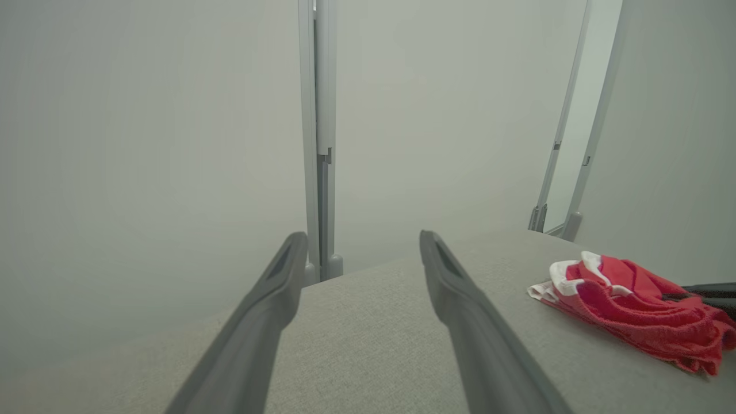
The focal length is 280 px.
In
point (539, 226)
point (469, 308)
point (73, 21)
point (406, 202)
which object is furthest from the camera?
point (539, 226)

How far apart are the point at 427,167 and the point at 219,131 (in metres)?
0.516

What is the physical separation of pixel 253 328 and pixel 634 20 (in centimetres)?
134.4

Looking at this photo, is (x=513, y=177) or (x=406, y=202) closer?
(x=406, y=202)

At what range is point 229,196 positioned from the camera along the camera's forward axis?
518 mm

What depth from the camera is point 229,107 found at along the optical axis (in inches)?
18.69

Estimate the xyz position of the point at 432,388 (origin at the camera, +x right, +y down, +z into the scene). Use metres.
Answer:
(0.050, 0.133, 0.219)

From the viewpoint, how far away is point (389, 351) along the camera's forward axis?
25.6 cm

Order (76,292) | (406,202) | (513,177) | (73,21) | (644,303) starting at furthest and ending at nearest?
(513,177)
(406,202)
(76,292)
(73,21)
(644,303)

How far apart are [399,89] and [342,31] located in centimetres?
17.9

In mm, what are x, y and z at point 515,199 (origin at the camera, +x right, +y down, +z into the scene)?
(572, -76, 1095)

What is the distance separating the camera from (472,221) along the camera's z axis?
0.987 m

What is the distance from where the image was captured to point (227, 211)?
0.523 m

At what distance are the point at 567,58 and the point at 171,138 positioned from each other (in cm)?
124.2

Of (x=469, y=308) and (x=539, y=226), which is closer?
(x=469, y=308)

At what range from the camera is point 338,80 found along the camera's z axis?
56.9 cm

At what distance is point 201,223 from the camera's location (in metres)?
0.504

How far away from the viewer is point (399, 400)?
0.689 ft

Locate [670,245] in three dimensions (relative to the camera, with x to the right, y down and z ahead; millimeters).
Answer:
(951, 82, 845)

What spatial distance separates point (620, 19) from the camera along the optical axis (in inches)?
34.31

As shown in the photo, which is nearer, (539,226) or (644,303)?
(644,303)

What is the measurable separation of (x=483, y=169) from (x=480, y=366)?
95.7cm
